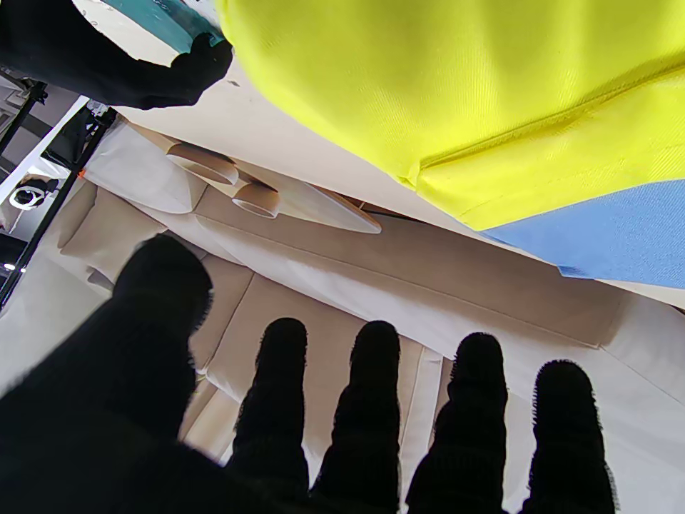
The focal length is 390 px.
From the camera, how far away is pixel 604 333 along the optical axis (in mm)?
481

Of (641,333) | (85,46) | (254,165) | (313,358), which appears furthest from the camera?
(254,165)

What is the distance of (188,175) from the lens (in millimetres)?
965

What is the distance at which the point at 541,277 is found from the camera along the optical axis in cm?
53.3

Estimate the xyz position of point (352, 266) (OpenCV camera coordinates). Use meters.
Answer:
(0.017, 0.017, 0.667)

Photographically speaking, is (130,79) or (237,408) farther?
(237,408)

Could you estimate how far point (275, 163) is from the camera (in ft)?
2.250

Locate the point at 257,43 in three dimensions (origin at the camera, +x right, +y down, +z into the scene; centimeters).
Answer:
(-4.4, -11.1, 20.8)

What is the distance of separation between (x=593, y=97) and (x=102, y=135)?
1.213m

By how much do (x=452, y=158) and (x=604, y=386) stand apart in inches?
16.17

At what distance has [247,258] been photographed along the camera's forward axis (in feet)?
2.680

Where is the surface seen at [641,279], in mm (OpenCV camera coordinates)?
(220, 16, 271)

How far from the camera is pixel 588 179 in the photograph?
20.3 cm

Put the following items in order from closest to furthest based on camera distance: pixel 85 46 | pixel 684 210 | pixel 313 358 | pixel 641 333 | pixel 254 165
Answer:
pixel 684 210
pixel 85 46
pixel 641 333
pixel 313 358
pixel 254 165

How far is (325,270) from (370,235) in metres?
0.102

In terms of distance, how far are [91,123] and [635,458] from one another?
1354 millimetres

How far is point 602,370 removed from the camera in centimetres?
47.0

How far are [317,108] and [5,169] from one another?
4.720ft

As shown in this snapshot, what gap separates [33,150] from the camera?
1.279 meters

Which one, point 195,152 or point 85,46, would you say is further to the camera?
point 195,152

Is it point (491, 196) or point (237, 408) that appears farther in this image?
point (237, 408)

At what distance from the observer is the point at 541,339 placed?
0.500 metres

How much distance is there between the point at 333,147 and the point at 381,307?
10.26 inches
